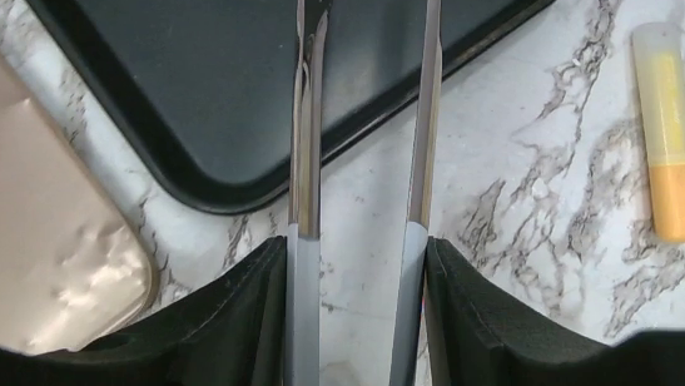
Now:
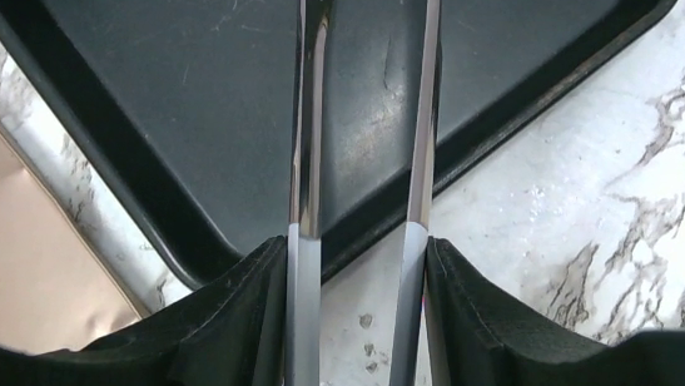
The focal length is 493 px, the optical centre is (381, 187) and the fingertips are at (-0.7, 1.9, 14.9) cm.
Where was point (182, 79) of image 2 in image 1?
[167, 32]
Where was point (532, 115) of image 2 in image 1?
[451, 71]
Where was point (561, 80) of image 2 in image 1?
[475, 44]
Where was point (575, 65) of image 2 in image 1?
[486, 34]
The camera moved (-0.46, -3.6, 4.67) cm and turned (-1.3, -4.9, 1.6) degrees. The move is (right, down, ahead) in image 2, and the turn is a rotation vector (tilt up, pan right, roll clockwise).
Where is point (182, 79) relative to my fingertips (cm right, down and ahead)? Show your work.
Match in image 1: (167, 32)
Lens distortion: small
With the camera's turn undone = (167, 32) rotated by (1.3, 4.9, -1.6) degrees = (210, 30)
Disparity in y = 30 - 79 = -49 px
Pixels from centre = 30 - 187 = -157 px
Depth = (focal length × move down - pixels from centre × move ahead) / disparity = (493 × (-3.6) - (-157) × 4.67) / (-49) = (-1774.8 - (-733.19)) / (-49) = -1041.61 / (-49) = 21.3 cm
Right of the camera = (x - centre x) × depth / focal length = (182 - 381) × 21.3 / 493 = -8.6 cm
Down from the camera = (y - centre y) × depth / focal length = (79 - 187) × 21.3 / 493 = -4.7 cm
From the fingertips = (right, down, depth) - fingertips = (-8.6, -4.7, 21.3) - (-0.7, 1.9, 14.9) = (-7.9, -6.6, 6.4) cm
If I closed now, would that point be between the fingertips? no
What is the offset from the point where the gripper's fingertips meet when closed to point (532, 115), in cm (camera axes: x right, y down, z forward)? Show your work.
Match in image 1: (451, 71)
Lens distortion: small
With the camera's turn undone = (451, 71) rotated by (1.3, 4.9, -1.6) degrees = (492, 55)
Disparity in y = 55 - 115 = -60 px
Pixels from centre = 55 - 187 = -132 px
Depth = (focal length × move down - pixels from centre × move ahead) / disparity = (493 × (-3.6) - (-132) × 4.67) / (-60) = (-1774.8 - (-616.44)) / (-60) = -1158.36 / (-60) = 19.3 cm
Right of the camera = (x - centre x) × depth / focal length = (532 - 381) × 19.3 / 493 = 5.9 cm
Down from the camera = (y - centre y) × depth / focal length = (115 - 187) × 19.3 / 493 = -2.8 cm
From the fingertips = (right, down, depth) - fingertips = (5.9, -2.8, 19.3) - (-0.7, 1.9, 14.9) = (6.6, -4.7, 4.4) cm
If I closed now, would that point be between the fingertips? no
